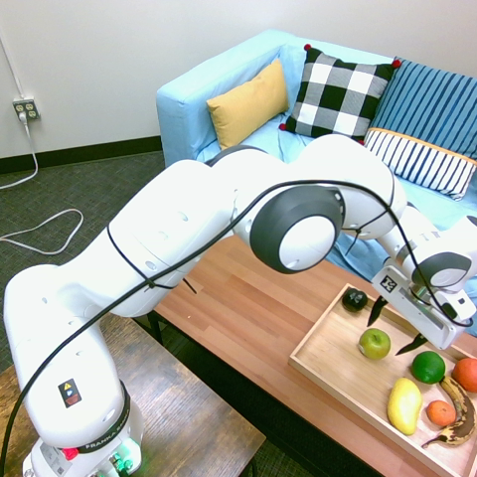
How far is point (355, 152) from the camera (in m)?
0.48
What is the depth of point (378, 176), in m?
0.49
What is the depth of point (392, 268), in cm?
85.1
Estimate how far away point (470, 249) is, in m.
0.68
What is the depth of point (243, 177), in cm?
47.7
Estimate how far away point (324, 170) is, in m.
0.48
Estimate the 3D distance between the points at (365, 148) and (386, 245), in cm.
31.3
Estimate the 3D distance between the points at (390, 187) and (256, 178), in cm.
18.3
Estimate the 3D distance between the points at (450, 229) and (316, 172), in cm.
36.6
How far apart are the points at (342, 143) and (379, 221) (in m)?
0.12
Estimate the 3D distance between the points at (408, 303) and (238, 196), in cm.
56.1
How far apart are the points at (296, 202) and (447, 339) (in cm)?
56.0
